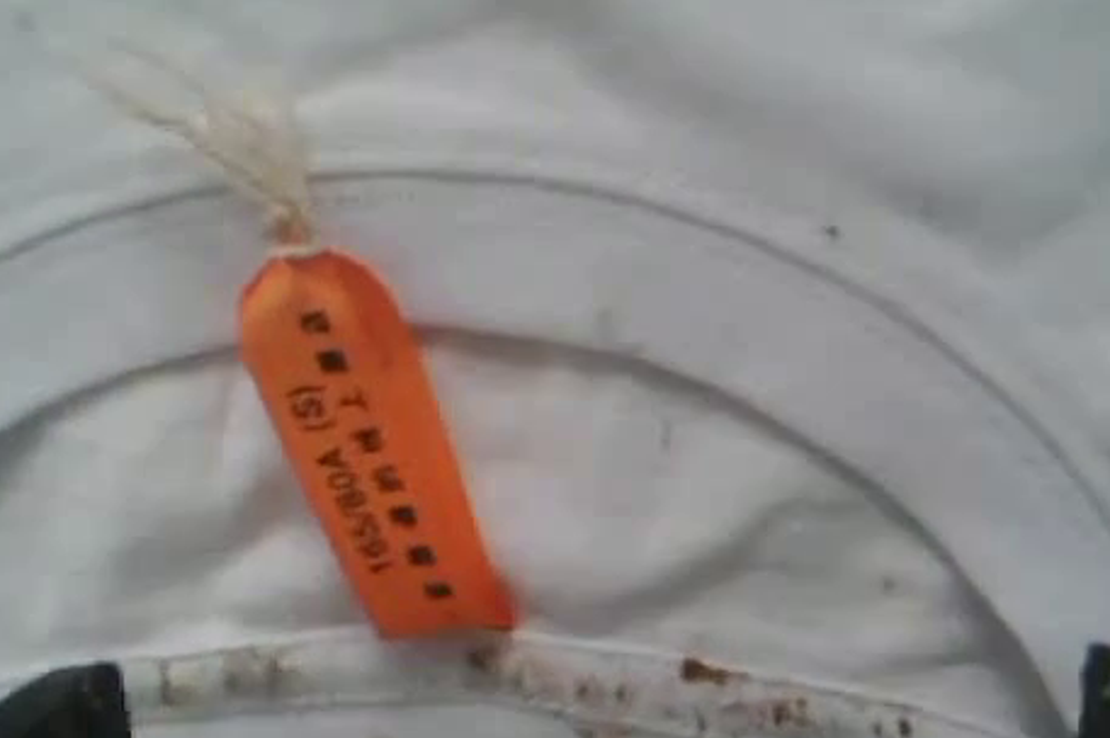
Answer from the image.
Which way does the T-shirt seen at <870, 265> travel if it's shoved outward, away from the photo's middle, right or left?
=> right
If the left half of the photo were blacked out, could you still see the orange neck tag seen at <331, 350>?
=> no
